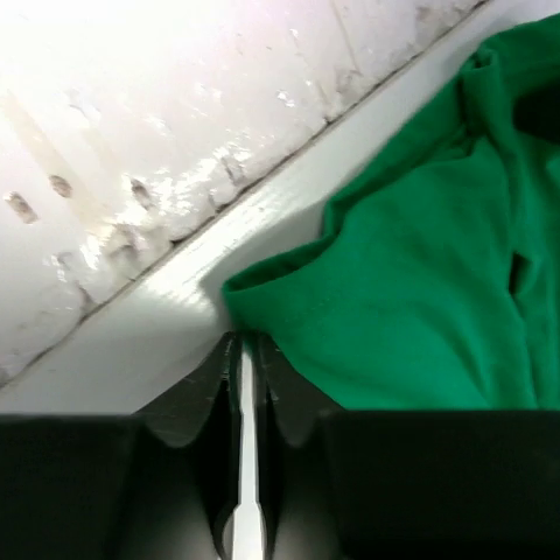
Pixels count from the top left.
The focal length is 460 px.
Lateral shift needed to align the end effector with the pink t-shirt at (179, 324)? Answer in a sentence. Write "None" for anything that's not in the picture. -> None
